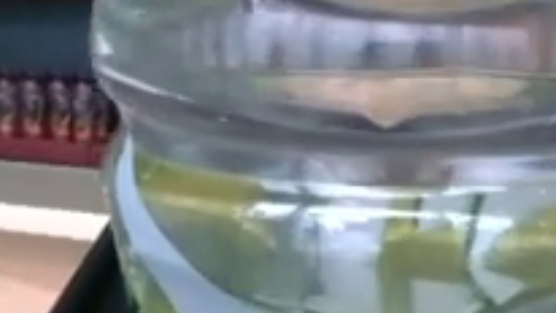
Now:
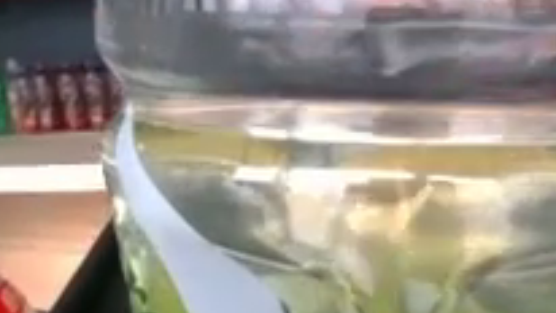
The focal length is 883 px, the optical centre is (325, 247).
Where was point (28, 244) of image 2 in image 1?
out of view
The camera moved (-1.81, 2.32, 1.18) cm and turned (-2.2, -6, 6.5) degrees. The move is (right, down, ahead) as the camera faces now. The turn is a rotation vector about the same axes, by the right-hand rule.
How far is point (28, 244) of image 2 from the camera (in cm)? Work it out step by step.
Match in image 1: out of view, so can't triangulate
Estimated depth ≈ 78.3 cm
